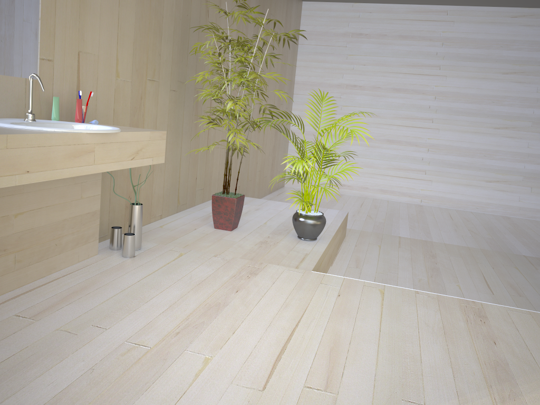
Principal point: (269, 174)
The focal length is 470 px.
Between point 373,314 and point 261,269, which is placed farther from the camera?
point 261,269

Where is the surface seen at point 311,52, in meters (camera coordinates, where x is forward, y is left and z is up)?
(7.54, -0.68, 1.97)

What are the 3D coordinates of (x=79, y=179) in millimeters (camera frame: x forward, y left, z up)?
(2526, 1032, -25)

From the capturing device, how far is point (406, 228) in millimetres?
5527

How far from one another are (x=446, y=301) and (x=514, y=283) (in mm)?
1646

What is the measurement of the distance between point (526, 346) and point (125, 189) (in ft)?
8.24

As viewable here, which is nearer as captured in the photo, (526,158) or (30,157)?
(30,157)

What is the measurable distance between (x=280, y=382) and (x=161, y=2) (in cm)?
275

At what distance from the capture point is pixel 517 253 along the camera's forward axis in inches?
190

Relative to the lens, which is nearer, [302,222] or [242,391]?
[242,391]

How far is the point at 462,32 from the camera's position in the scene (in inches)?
272

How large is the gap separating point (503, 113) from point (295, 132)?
3.15 metres

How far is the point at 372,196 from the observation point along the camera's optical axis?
751cm

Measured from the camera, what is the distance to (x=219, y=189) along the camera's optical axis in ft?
16.2

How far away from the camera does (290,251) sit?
3203 millimetres

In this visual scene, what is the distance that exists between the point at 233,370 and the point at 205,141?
117 inches

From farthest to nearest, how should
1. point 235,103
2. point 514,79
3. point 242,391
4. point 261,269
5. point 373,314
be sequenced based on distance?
point 514,79 > point 235,103 > point 261,269 > point 373,314 > point 242,391

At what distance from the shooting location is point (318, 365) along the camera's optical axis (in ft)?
5.78

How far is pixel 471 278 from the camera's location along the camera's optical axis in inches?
152

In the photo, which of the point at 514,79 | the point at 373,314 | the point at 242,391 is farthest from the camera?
the point at 514,79

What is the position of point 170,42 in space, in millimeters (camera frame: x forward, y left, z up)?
(3567, 760, 1005)

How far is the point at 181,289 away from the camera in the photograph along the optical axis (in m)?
2.37

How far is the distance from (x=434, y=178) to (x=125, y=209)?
5329mm
